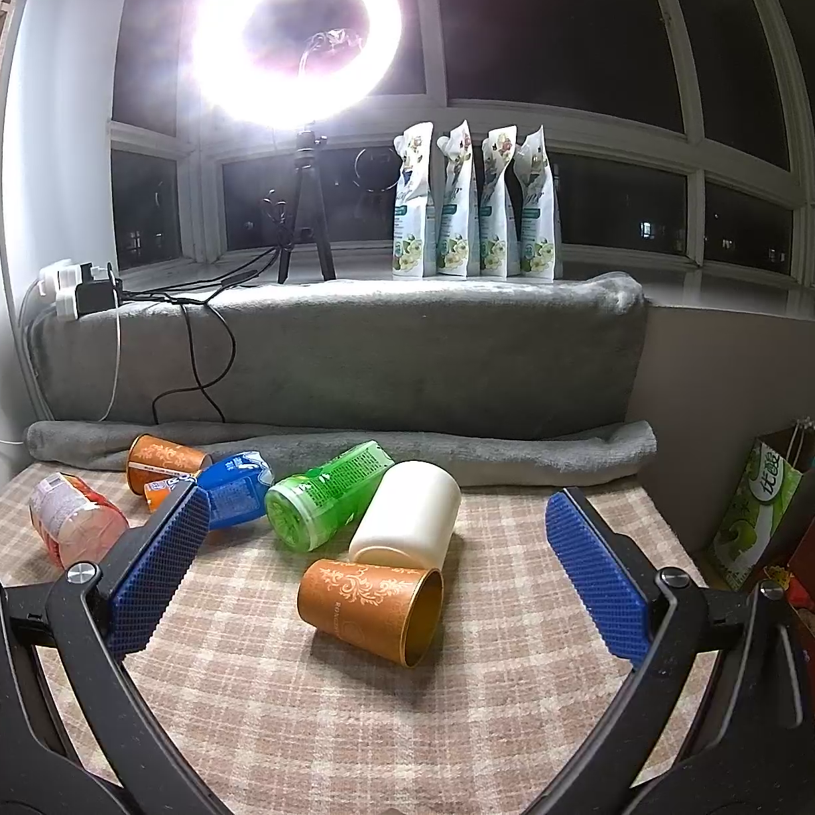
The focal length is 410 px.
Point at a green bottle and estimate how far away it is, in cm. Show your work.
Pixel: (326, 497)
Edge pixels: (319, 466), (346, 525)
Size in the image = sqrt((346 - 319)**2 + (525 - 466)**2) = 65 px
Real size ~ 5.7 cm
Depth = focal length * real size / size in the image = 410 * 5.7 / 65 = 36.0 cm
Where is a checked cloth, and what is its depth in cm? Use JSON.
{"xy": [306, 716], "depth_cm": 18.5}
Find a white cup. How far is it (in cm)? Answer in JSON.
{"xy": [409, 517], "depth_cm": 28.2}
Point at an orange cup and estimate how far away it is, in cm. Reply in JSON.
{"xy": [366, 607], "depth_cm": 21.8}
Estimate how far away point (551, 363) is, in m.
0.408
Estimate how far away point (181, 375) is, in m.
0.448
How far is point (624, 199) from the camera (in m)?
1.020
